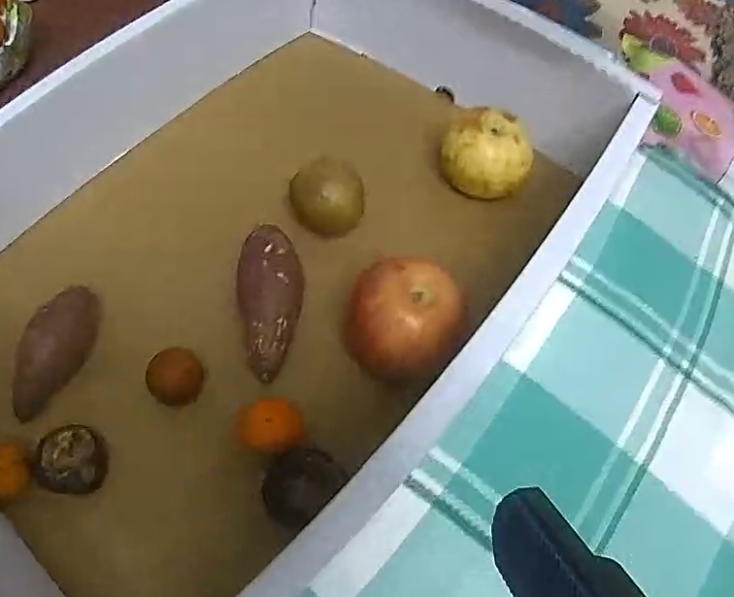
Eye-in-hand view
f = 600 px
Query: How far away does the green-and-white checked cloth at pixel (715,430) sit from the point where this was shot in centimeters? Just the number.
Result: 35
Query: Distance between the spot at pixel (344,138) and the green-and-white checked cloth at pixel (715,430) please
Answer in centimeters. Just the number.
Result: 34
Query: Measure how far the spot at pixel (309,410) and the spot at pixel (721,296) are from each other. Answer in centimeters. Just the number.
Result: 33
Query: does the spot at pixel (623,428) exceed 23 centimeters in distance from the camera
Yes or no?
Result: Yes
